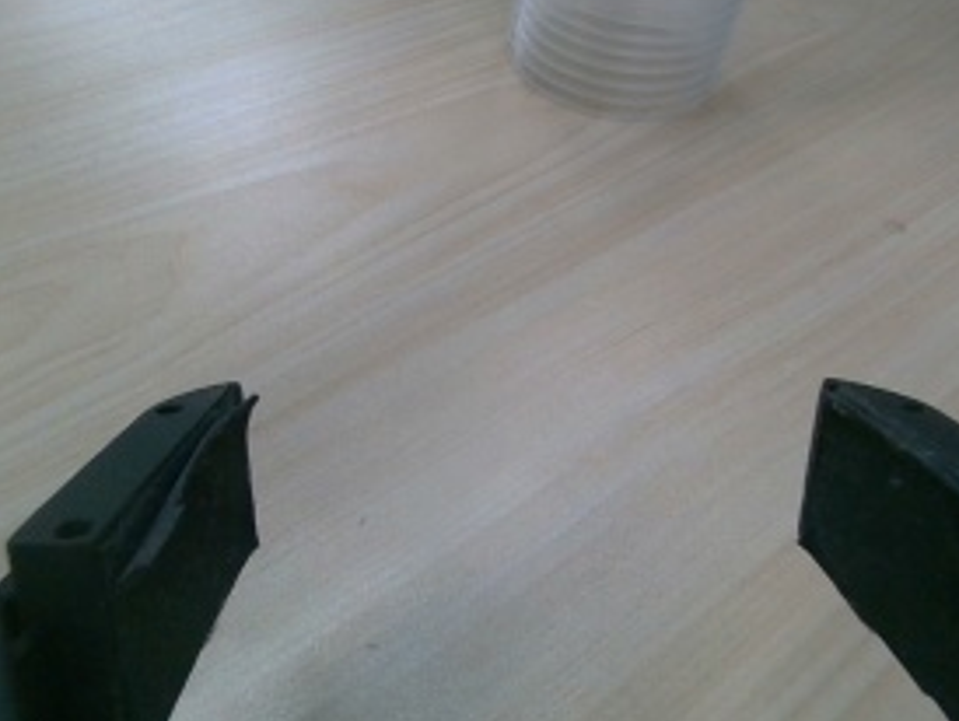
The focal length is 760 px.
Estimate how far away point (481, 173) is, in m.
0.220
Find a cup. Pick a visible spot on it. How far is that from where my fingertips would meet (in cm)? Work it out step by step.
Where the fingertips would meet: at (520, 429), depth ≈ 11.4 cm
Cup: at (621, 26), depth ≈ 22.0 cm
Ahead = object depth - fingertip depth = 22.0 - 11.4 = 10.6 cm
Right of the fingertips ≈ 3.8 cm
Down from the fingertips ≈ -11.0 cm
Total distance = √(ahead² + right² + down²) = √(10.6² + 3.8² + (-11.0)²) = 15.7 cm
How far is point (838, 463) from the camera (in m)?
0.090
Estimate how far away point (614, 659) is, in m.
0.140
